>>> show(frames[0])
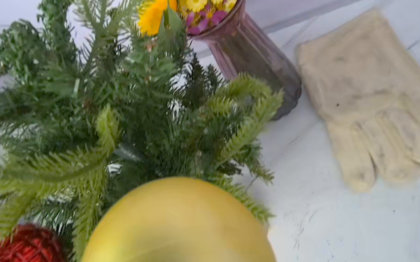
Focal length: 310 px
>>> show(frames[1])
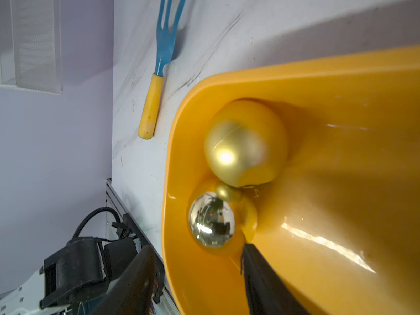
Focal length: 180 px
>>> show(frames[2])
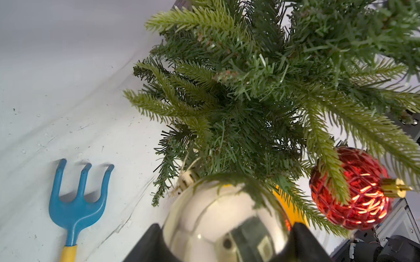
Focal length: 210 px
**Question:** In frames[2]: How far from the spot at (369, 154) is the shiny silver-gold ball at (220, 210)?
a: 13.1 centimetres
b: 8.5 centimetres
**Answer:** a

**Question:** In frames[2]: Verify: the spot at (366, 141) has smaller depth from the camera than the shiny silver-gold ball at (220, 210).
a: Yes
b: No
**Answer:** b

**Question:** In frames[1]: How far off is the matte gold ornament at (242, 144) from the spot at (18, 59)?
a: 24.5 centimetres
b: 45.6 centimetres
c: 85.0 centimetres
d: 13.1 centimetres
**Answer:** b

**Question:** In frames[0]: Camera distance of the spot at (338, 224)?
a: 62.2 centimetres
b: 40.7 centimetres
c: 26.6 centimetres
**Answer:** b

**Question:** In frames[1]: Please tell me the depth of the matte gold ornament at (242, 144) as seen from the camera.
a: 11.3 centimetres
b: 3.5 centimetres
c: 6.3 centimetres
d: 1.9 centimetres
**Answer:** a

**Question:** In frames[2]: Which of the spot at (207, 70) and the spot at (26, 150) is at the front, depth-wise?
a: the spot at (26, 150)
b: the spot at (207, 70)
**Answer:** b

